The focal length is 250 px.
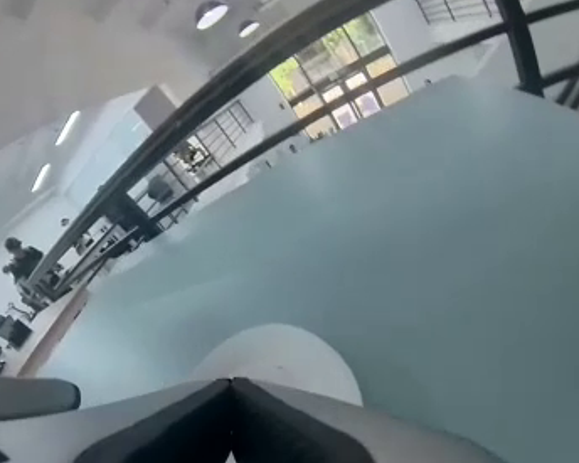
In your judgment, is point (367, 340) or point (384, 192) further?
point (384, 192)

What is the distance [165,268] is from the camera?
0.534m

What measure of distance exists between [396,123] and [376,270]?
348mm

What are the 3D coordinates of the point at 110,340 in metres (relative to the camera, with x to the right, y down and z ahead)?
(-0.363, 0.226, 0.408)

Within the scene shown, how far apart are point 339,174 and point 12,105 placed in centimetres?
328.4

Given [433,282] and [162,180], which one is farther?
[162,180]

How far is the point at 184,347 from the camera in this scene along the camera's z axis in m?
0.294

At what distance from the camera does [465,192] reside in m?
0.263

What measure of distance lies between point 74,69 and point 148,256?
374.9 centimetres

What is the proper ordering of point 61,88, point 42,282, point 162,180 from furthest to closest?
point 162,180 → point 61,88 → point 42,282

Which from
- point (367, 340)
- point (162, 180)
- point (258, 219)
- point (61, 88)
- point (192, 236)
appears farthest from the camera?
point (162, 180)

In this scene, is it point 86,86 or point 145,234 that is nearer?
point 145,234

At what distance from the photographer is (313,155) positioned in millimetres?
557

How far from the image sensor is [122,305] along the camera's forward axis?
51.0 cm

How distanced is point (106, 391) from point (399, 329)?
0.425 m

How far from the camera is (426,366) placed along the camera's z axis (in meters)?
0.159

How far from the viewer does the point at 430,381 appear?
15.0cm

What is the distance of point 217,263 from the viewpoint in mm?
422

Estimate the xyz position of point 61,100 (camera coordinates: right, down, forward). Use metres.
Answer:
(-2.637, -1.707, 2.144)

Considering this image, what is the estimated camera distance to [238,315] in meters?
0.296

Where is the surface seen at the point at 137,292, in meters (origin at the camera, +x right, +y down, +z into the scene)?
(-0.362, 0.144, 0.524)

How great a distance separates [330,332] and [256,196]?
0.391m

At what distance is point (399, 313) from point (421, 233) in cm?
9.4
